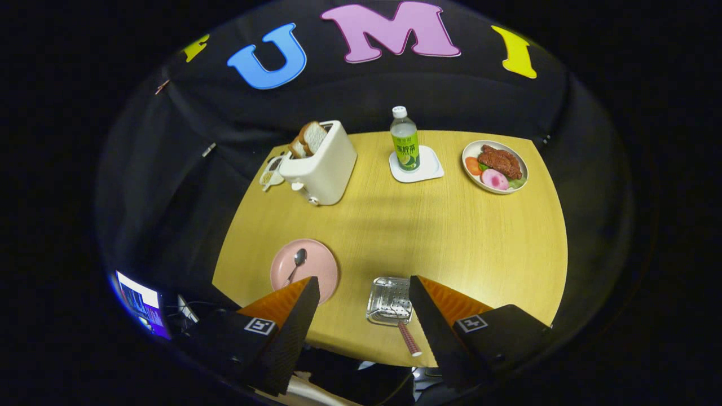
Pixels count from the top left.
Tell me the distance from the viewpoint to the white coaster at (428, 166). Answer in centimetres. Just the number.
48.6
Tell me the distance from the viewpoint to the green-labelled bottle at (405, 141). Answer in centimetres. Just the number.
38.9
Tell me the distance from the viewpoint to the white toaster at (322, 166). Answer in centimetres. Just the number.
40.8
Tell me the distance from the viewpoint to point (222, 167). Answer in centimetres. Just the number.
83.9
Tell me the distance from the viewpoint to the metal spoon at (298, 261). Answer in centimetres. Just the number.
43.2
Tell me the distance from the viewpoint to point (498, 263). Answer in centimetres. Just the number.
30.0
